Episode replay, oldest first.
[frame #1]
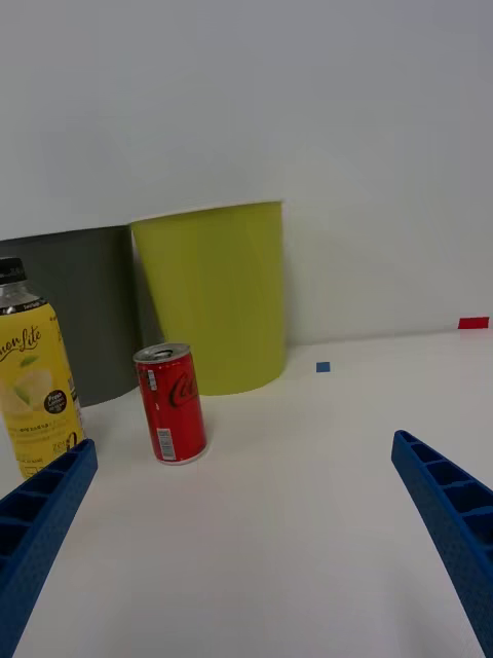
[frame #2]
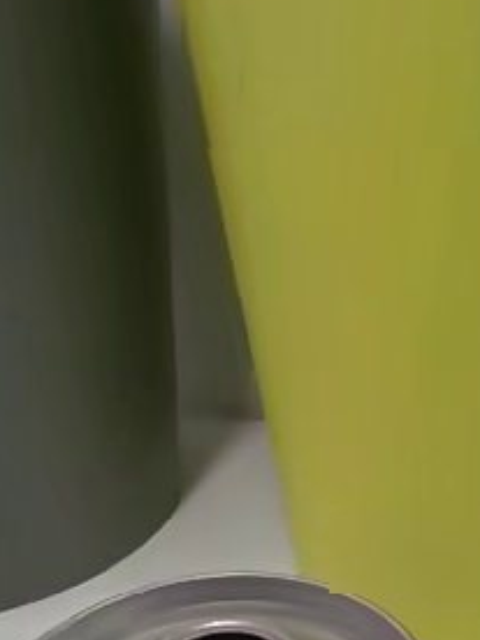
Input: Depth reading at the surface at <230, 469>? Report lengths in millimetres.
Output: About 385 millimetres.
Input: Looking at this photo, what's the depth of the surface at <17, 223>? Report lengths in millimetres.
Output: About 265 millimetres.
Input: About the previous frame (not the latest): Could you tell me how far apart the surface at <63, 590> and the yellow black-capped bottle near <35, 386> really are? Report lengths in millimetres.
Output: About 161 millimetres.
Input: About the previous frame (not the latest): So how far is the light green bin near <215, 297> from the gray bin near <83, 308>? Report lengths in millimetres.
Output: About 170 millimetres.
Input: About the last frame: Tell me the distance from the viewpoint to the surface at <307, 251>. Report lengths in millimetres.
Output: About 214 millimetres.
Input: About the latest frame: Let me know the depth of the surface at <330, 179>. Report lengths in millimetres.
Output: About 200 millimetres.
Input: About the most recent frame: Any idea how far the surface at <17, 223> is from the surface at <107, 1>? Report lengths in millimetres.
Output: About 67 millimetres.
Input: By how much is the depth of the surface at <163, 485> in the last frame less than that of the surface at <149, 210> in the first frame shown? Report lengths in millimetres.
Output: 276 millimetres.
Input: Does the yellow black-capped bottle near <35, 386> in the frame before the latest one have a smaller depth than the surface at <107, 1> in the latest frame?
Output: Nope.
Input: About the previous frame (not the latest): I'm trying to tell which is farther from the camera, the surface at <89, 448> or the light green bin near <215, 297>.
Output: The light green bin near <215, 297>.
